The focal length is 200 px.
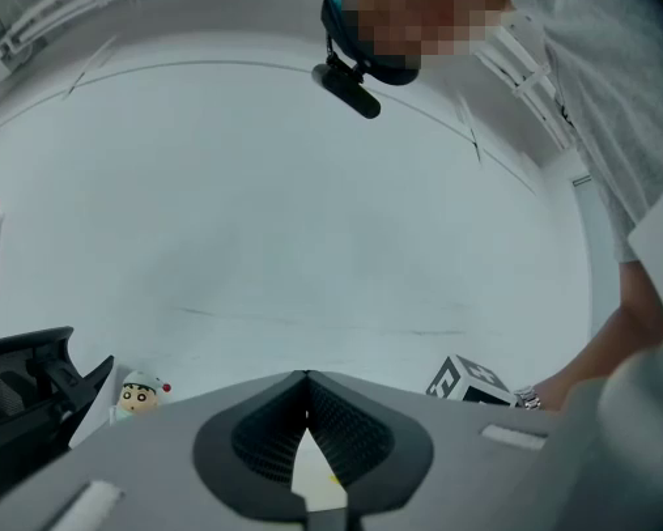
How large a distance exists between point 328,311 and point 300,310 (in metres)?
0.085

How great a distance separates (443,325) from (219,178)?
0.929 meters

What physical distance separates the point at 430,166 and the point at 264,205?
2.424 ft

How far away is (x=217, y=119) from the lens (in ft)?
1.778

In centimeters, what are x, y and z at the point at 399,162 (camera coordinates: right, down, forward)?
(28.1, -41.3, 74.4)

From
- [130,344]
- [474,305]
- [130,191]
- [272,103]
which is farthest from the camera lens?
[474,305]

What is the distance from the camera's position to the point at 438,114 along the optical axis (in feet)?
3.053

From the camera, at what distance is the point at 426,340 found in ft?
2.165

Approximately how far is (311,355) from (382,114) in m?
1.020

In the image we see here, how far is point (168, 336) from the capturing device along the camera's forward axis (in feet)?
1.351

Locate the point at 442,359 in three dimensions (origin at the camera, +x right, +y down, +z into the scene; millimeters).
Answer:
(431, 348, 671)

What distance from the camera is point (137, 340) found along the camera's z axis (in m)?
0.377

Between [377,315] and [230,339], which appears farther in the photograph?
[377,315]

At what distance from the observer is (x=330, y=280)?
580mm

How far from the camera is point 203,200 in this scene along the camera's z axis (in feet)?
1.625

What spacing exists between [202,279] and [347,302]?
0.424m

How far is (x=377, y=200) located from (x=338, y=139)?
27.6 centimetres

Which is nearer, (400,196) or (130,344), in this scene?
(130,344)

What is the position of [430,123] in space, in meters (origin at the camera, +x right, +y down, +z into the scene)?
(0.541, -0.742, 0.882)

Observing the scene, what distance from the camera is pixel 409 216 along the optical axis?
2.336 feet

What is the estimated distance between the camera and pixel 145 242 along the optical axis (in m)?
0.423

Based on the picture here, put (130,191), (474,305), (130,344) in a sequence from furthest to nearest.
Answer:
(474,305)
(130,191)
(130,344)
